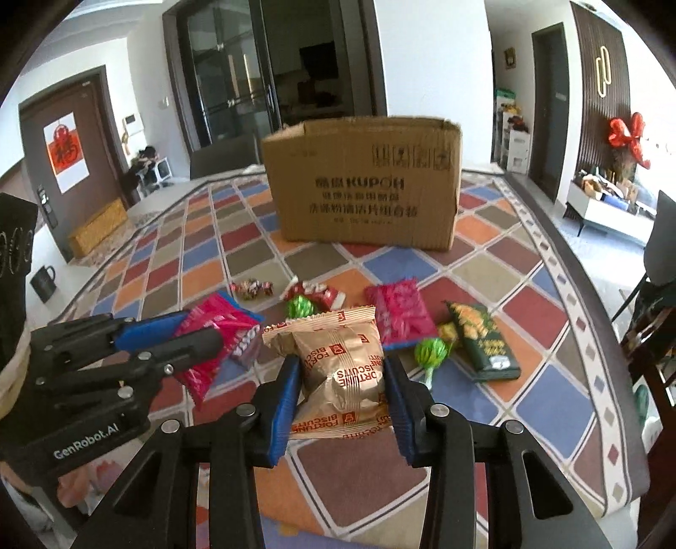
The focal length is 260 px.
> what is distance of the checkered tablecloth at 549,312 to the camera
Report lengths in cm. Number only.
21.4
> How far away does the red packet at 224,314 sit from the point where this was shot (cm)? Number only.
14.0
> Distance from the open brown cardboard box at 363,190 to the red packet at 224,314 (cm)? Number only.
21.0
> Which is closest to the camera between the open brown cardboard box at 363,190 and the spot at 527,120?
open brown cardboard box at 363,190
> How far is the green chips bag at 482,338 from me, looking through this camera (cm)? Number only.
18.6
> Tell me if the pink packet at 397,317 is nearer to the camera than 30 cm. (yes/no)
Yes.
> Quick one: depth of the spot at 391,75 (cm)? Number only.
101.3
